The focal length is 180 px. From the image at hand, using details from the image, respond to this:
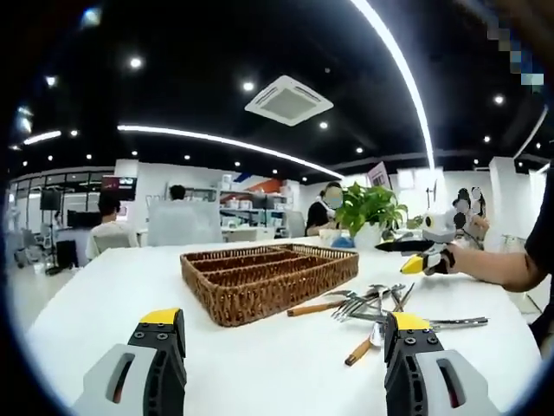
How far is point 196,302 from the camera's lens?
9.57 inches

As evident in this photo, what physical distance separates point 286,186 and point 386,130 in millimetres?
3372

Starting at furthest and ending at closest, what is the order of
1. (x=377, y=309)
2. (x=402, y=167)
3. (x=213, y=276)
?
(x=402, y=167) → (x=213, y=276) → (x=377, y=309)

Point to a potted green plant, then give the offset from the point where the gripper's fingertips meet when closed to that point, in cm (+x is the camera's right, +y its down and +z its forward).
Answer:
(369, 208), offset (36.0, -12.1, 60.9)

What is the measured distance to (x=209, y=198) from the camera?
163.10 inches

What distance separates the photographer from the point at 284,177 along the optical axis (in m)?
5.500

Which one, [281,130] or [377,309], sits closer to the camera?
[377,309]

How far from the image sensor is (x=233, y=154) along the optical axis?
4153 mm

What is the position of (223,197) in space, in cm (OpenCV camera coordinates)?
(-151.2, -66.0, 417.8)

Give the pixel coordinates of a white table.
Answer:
(104, 313)

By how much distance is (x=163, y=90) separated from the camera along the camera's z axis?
1574 millimetres

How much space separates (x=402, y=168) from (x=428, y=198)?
2.201 metres

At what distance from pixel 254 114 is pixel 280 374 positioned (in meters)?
3.163

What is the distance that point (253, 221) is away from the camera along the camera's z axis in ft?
13.637

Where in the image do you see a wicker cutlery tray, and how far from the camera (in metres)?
(268, 270), 0.331 metres

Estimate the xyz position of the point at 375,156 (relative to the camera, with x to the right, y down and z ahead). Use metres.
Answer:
(2.273, -1.751, 4.065)

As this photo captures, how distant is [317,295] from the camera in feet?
0.955

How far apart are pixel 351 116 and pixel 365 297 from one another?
10.461ft

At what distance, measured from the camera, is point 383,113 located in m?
2.322

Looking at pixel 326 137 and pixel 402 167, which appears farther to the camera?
pixel 402 167
